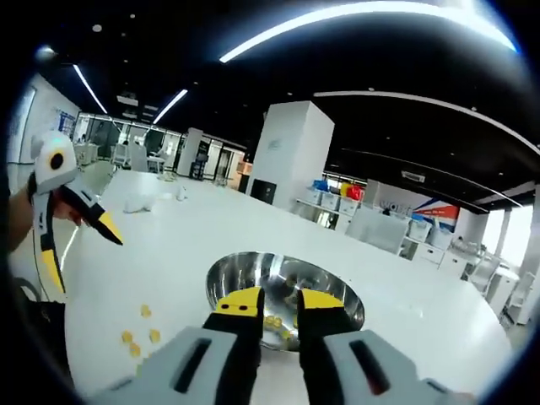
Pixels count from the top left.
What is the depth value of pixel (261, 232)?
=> 0.70 m
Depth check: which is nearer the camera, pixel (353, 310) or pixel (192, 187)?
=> Pixel (353, 310)
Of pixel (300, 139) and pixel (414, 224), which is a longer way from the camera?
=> Pixel (300, 139)
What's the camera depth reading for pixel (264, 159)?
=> 3.35 m
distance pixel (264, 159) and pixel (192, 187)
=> 2.23 m
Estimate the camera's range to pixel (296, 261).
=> 0.29 m
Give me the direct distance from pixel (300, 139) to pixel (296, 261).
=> 2.89 m
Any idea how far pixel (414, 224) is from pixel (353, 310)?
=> 2.16 m
